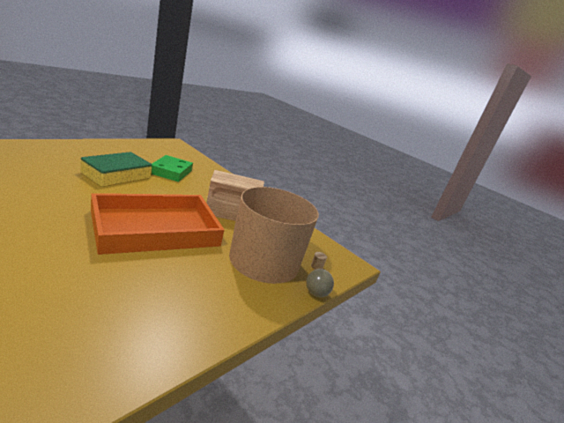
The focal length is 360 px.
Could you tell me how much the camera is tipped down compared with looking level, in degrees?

25°

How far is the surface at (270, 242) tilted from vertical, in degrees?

1°

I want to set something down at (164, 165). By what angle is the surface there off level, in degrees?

5°

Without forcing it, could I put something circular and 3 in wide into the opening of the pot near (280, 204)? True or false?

true

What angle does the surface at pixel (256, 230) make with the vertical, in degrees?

1°

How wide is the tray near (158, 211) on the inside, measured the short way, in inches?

5 in

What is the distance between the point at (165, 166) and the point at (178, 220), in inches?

8 in

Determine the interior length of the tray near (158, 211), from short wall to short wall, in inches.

7 in

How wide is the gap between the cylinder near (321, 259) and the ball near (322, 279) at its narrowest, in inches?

2 in

